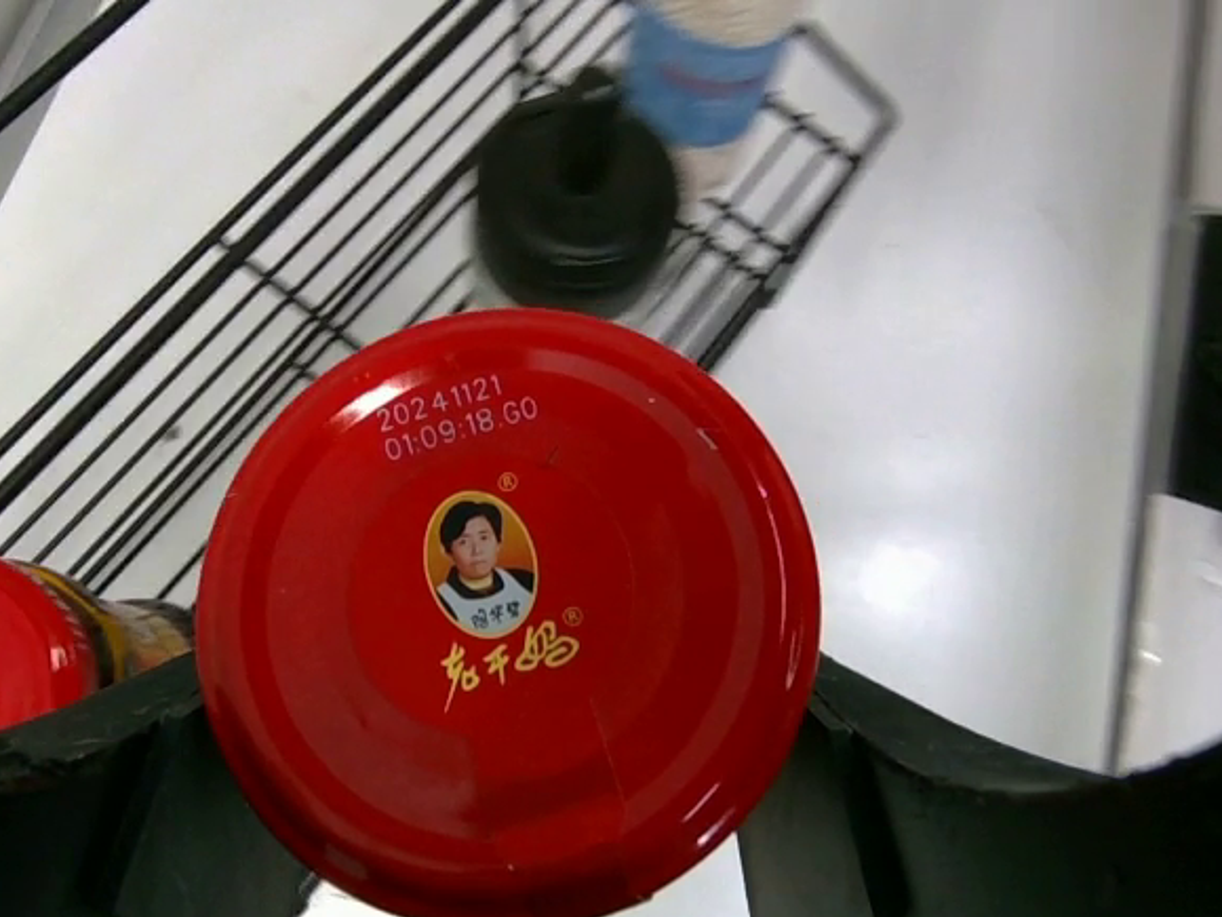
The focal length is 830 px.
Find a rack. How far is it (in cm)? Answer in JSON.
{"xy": [340, 251], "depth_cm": 48.7}
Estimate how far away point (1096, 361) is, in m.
0.513
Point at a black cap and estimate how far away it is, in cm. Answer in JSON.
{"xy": [578, 194], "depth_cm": 22.4}
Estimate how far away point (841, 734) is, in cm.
8.2
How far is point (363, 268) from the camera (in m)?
0.487
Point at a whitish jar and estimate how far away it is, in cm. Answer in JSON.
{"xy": [704, 57], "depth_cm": 27.4}
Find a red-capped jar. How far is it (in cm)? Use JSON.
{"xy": [508, 606], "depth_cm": 8.3}
